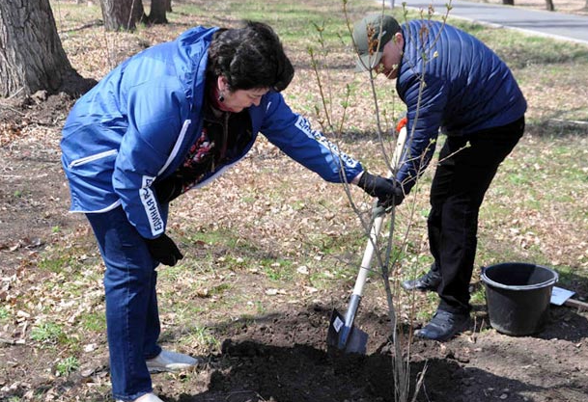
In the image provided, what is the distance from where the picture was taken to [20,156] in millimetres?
6595

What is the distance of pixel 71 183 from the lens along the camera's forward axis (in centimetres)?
262

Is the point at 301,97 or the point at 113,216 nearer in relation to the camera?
the point at 113,216

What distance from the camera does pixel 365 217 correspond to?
5292 mm

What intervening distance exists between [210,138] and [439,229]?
1.78 metres

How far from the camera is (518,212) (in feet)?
17.3

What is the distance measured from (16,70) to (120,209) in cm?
564

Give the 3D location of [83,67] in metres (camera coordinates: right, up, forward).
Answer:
(-3.40, 2.15, 10.38)

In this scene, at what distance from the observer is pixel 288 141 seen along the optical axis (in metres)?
2.97

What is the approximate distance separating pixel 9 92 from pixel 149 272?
18.8ft

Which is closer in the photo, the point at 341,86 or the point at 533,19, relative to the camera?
the point at 341,86

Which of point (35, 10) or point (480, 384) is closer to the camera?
point (480, 384)

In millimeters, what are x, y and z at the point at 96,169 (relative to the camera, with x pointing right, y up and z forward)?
(-776, 125, 2527)

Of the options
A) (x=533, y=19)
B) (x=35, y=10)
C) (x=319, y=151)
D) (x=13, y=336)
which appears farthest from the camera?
(x=533, y=19)

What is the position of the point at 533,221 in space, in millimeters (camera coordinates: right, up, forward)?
(1917, -162, 5092)

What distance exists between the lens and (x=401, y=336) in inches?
132

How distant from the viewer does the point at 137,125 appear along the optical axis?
2337 mm

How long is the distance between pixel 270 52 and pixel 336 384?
1.76 metres

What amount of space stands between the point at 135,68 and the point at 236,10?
2533 cm

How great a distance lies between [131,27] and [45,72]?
776 centimetres

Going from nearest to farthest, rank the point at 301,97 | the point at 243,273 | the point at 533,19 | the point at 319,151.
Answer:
the point at 319,151, the point at 243,273, the point at 301,97, the point at 533,19

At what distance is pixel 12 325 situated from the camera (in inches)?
149

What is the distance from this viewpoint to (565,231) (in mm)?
4875
